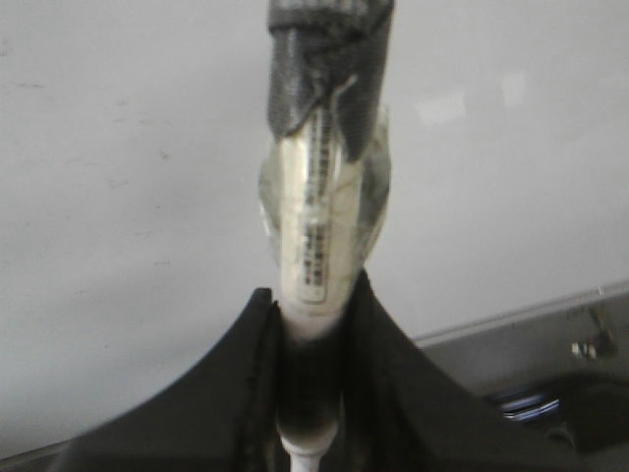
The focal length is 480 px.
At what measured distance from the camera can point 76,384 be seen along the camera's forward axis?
319 mm

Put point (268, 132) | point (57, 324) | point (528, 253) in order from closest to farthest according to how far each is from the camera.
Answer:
point (268, 132) → point (57, 324) → point (528, 253)

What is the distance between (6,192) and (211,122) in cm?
9.2

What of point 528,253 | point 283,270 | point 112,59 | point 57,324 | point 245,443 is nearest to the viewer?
point 245,443

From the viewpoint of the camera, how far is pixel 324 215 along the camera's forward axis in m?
0.094

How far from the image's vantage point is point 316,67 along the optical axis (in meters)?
0.082

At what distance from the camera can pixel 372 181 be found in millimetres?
100

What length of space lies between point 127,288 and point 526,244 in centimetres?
24.2

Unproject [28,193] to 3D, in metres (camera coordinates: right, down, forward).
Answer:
(-0.122, -0.009, 0.207)

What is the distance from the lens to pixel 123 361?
31.1cm

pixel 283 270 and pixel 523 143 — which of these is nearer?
pixel 283 270

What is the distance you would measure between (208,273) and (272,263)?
3.6 cm

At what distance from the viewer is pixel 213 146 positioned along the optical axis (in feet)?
0.682

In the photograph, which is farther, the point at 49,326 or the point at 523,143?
the point at 49,326

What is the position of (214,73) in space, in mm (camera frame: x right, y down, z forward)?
(-38, -54, 185)

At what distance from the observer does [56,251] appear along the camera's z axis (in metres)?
0.233

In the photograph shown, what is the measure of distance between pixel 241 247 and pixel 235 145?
0.223 ft

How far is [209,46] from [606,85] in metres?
0.183

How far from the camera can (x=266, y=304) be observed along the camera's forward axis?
111 mm

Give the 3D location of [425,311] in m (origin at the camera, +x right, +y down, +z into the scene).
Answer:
(0.078, 0.069, 0.344)

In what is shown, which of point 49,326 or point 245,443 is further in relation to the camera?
point 49,326

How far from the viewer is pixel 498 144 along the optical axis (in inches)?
9.51

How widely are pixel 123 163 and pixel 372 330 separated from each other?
15.2cm
